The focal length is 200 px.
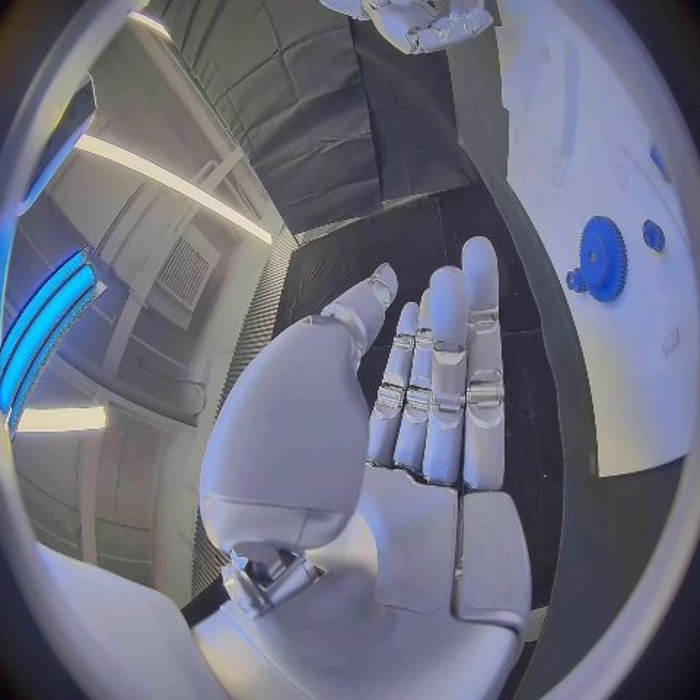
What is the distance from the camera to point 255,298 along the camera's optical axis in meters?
1.511

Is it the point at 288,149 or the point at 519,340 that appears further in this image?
the point at 288,149

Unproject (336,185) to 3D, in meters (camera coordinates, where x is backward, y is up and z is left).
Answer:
(-1.049, 0.827, 0.107)

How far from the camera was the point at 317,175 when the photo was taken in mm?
1006

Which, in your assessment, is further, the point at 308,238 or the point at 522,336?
the point at 308,238

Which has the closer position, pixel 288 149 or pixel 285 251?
pixel 288 149

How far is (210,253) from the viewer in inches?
67.75

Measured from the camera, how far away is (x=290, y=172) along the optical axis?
3.268ft

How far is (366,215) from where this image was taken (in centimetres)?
118.4

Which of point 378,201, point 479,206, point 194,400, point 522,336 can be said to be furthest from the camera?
point 194,400

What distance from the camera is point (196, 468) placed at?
1122 mm

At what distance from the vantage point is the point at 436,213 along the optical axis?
907mm

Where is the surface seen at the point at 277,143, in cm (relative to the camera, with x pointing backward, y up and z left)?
(-84.4, 97.1, 43.7)

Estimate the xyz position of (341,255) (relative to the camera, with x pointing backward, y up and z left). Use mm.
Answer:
(-1135, 471, 70)

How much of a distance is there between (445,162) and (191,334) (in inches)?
93.16

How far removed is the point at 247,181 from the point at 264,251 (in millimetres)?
1206

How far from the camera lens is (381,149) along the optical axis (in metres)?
0.847

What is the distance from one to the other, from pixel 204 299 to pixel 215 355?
61.4cm

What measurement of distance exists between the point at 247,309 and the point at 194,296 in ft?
2.427

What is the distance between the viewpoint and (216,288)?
70.78 inches

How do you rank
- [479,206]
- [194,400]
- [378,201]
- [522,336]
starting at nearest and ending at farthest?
[522,336] → [479,206] → [378,201] → [194,400]

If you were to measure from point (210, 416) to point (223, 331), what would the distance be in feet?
2.102

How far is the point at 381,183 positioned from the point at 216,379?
64.90 inches
